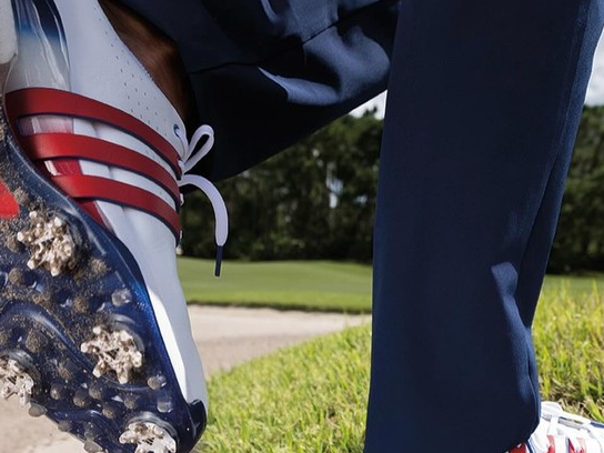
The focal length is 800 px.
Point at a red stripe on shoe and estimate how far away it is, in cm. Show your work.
Location: (90, 113)
Edge pixels: (11, 91), (179, 154)
Span in the image = √((179 - 11)² + (154 - 91)²) = 179 px
True span ≈ 8.1 cm
Depth = focal length × true span / span in the image = 800 × 8.1 / 179 = 36.2 cm
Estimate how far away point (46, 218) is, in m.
0.343
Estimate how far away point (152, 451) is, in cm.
36.0
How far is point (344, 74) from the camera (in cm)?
42.5
